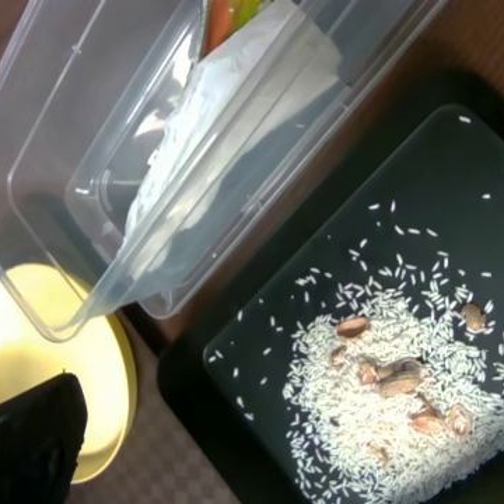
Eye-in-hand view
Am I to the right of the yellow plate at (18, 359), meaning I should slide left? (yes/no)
yes
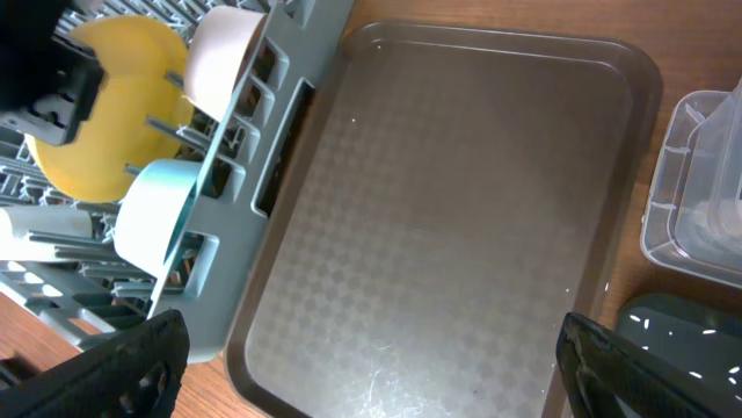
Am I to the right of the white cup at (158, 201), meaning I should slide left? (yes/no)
yes
